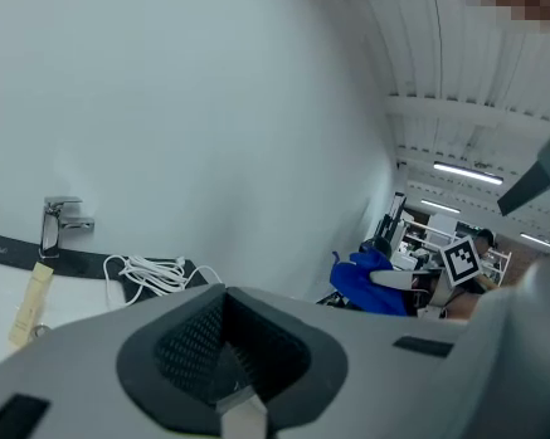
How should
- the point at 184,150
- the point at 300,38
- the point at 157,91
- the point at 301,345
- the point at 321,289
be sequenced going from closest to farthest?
the point at 301,345 < the point at 157,91 < the point at 184,150 < the point at 300,38 < the point at 321,289

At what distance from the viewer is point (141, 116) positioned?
1.757 feet

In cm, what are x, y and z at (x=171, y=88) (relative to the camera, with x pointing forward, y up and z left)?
(57.4, 52.8, 39.5)

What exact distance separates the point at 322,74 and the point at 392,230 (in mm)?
2448

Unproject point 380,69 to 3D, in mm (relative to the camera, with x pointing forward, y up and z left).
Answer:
(2140, 1995, -1618)

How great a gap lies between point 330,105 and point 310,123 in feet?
1.175

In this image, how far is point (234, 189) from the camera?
1.032m

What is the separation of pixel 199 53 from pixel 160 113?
333 millimetres

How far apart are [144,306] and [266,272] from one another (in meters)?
1.622

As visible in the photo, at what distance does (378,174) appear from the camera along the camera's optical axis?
10.867 ft

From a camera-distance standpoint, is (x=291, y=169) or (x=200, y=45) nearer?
(x=200, y=45)

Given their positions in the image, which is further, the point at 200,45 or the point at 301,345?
the point at 200,45

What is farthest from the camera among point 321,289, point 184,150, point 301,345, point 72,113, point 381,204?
point 381,204

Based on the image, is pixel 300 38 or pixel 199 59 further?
pixel 300 38

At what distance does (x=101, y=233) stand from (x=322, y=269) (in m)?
2.692

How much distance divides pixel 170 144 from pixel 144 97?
22.2cm

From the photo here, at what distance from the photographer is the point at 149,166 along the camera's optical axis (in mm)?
642

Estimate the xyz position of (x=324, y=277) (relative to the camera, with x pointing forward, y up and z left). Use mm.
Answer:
(3014, -898, -773)

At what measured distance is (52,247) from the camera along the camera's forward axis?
0.393 m

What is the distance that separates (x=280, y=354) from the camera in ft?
0.242

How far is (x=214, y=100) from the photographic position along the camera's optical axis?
73.7 cm

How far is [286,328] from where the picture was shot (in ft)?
0.235

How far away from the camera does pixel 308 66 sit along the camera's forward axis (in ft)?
3.676
